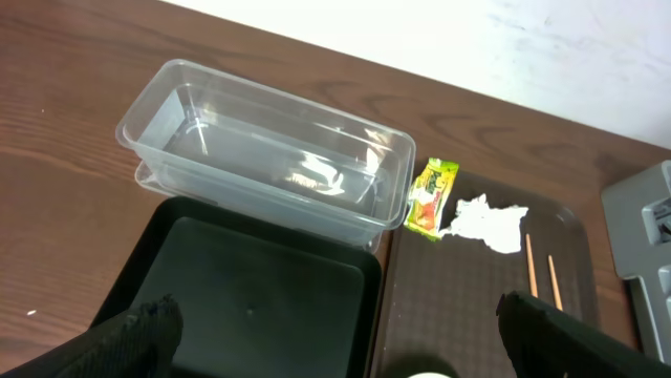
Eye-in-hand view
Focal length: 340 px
| the white tissue at pixel (485, 224) left/right of gripper | right |
| measured fingertip distance to the brown tray at pixel (451, 277) | 40 centimeters |
| the black tray at pixel (274, 289) depth along approach from fingertips | 24 centimeters |
| end effector lateral offset to the black tray at pixel (274, 289) | left 7 centimeters |
| the white tissue at pixel (485, 224) offset from the fingertips along pointing direction | 34 centimeters |
